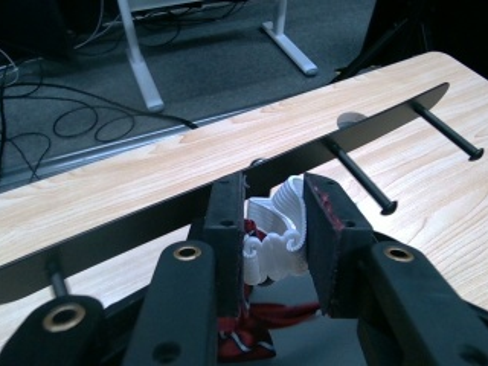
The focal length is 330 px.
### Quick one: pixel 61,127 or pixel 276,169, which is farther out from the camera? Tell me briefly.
The more distant is pixel 61,127.

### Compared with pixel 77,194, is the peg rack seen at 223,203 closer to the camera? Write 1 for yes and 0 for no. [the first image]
1

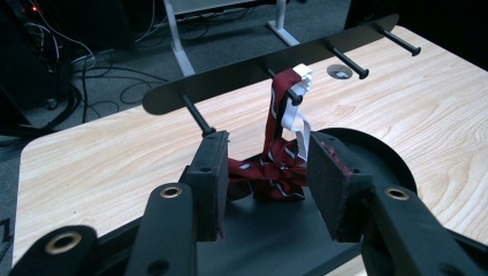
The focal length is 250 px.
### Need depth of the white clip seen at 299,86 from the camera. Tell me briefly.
Roughly 17.8 cm from the viewpoint.

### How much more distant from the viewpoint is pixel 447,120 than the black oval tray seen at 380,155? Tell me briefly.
Approximately 5.3 cm.

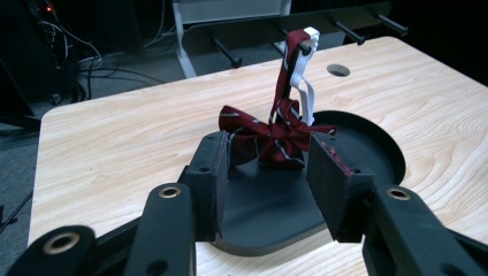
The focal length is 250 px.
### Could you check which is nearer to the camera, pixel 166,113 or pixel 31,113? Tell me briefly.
Pixel 166,113, I think.

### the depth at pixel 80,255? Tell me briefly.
The camera is 5.0 cm from pixel 80,255.

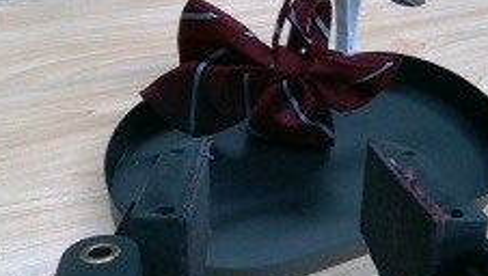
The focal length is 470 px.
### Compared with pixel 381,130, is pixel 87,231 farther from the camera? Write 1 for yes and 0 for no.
0

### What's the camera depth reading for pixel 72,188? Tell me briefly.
The depth is 30.0 cm.

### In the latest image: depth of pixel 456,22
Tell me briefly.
Close to 51.5 cm.

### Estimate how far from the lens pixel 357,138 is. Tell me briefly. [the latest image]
The camera is 35.9 cm from pixel 357,138.

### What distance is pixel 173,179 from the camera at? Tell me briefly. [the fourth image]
Somewhere near 8.6 cm.

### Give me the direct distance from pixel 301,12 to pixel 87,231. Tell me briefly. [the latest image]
Around 17.8 cm, point to point.

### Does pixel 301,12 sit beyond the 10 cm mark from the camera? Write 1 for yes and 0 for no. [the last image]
1

